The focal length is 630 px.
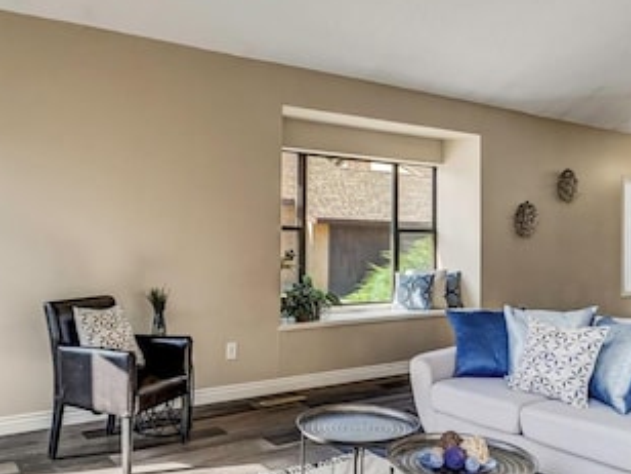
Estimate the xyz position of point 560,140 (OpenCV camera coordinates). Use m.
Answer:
(2.65, -1.04, 6.85)

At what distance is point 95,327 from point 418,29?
3099mm

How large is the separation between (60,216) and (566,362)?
3.07 metres

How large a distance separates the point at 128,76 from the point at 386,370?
3.24 meters

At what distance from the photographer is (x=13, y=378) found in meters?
3.84

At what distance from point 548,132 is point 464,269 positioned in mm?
1828

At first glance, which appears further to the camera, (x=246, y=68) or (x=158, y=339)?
(x=246, y=68)

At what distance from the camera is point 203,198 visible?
4.53m

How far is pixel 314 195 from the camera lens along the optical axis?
18.4 feet

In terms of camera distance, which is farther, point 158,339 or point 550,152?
point 550,152

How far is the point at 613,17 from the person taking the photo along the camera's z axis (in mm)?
4931

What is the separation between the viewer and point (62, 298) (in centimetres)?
397

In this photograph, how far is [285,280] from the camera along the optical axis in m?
5.40

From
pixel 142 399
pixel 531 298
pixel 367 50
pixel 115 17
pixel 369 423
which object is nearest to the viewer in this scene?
pixel 369 423

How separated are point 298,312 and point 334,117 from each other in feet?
5.50

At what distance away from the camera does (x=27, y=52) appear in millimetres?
3873

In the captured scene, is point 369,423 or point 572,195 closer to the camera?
point 369,423

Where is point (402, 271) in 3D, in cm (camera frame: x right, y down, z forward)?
(86, 35, 620)

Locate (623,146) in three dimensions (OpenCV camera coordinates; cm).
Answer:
(366, -107, 751)

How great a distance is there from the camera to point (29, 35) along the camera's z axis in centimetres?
388

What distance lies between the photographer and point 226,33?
437 centimetres

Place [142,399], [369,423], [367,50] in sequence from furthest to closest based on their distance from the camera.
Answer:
[367,50], [142,399], [369,423]

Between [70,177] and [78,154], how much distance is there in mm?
157
